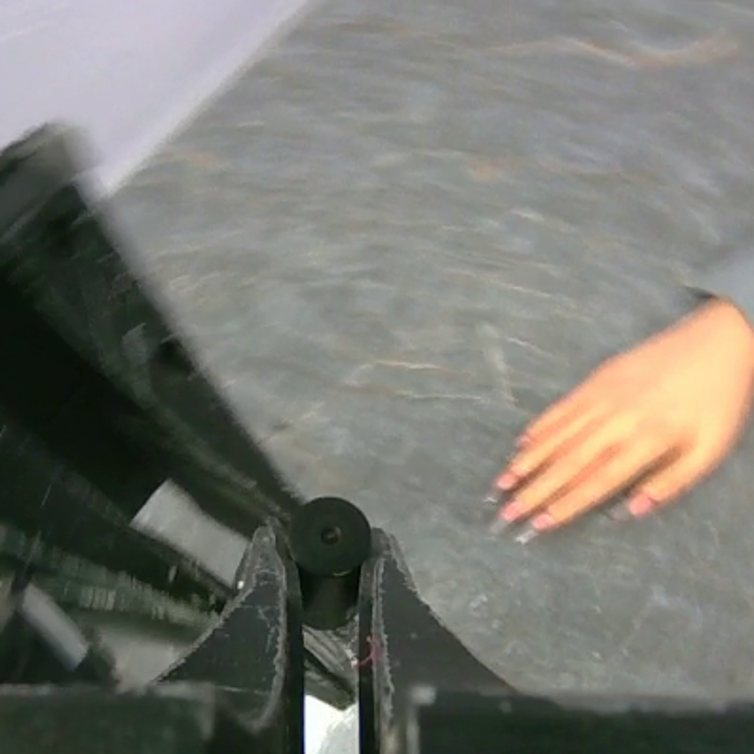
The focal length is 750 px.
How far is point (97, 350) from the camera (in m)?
0.14
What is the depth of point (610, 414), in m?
0.44
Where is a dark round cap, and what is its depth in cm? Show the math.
Location: (327, 534)
Endpoints: (289, 536), (371, 536)
Span in the image = 371 - 289 = 82 px
True span ≈ 1.4 cm
Distance = focal length * true span / span in the image = 750 * 1.4 / 82 = 12.8 cm
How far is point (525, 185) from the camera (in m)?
0.55
